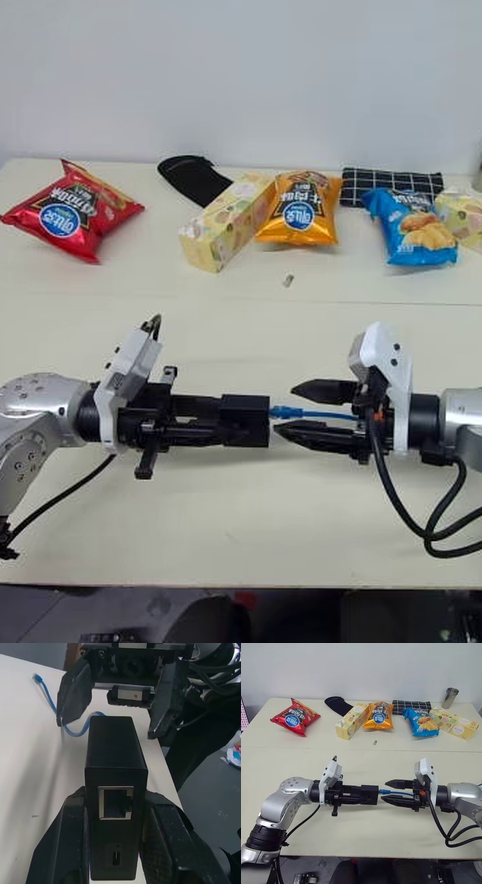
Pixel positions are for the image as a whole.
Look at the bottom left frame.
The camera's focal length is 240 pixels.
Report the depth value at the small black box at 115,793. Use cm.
7.9 centimetres from the camera.

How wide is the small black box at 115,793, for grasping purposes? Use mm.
Close to 19 millimetres.

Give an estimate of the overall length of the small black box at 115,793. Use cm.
It comes to about 7.2 centimetres.

